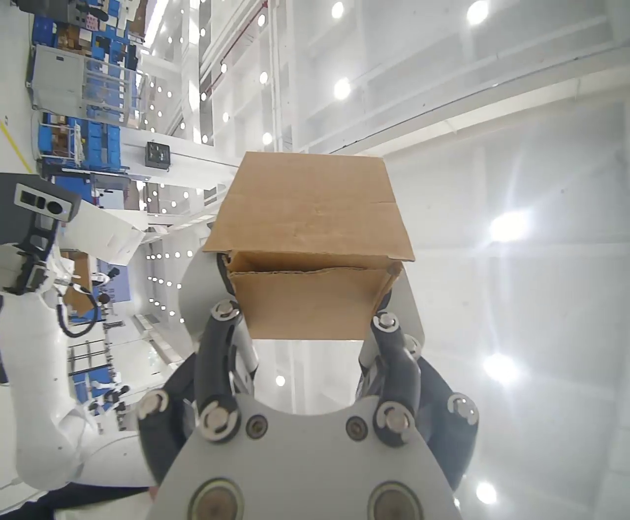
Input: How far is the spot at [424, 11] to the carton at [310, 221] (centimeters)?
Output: 653.1 cm
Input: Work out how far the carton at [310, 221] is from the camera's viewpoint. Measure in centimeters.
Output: 10.4 cm
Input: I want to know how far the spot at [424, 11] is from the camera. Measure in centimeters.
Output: 401.2 cm
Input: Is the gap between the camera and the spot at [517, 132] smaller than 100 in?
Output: no
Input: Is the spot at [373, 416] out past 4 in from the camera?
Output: no
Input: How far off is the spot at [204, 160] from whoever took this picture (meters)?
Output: 6.540 m
